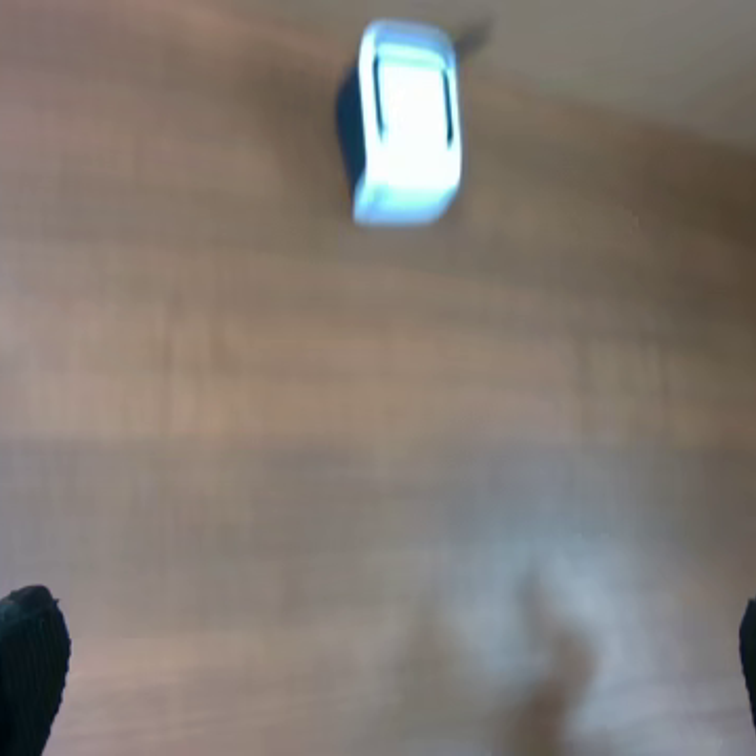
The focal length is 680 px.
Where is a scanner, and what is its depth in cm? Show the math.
Pixel: (406, 122)
Endpoints: (339, 121), (458, 121)
Span in pixels = 458 − 339 = 119 px
Actual span ≈ 9.7 cm
Distance from the camera = focal length × actual span / span in pixels = 680 × 9.7 / 119 = 55.4 cm
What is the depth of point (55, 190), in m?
0.469
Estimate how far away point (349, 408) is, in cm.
52.1
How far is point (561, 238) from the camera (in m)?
0.674
